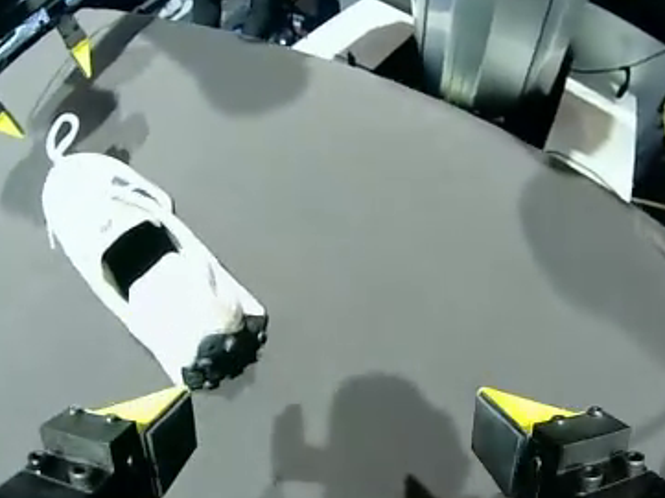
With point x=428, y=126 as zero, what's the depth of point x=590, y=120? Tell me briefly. 309 mm.
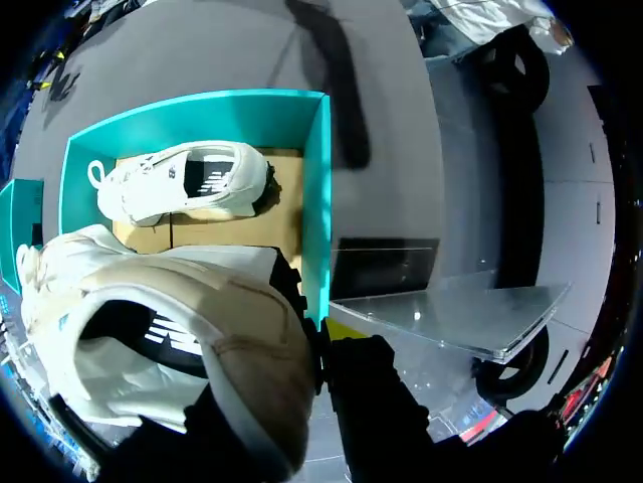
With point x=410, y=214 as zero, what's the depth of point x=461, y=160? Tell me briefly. 883 mm.
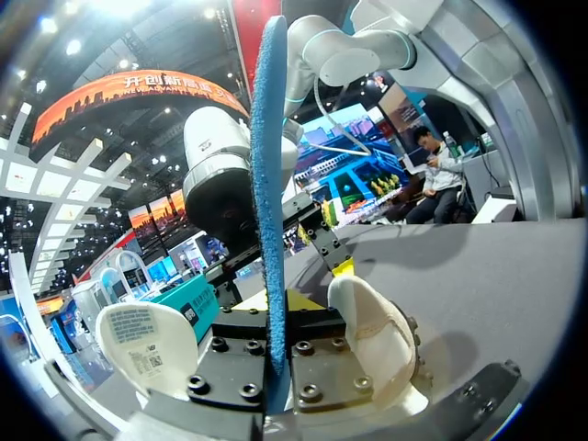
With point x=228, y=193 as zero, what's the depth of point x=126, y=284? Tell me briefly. 3483 mm.
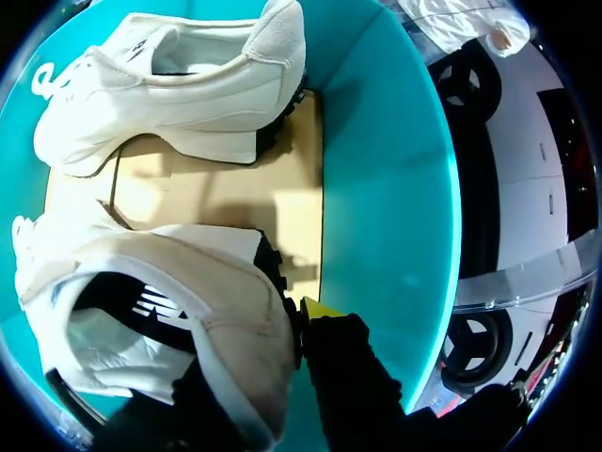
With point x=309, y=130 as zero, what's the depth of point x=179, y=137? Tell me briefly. -64 mm.
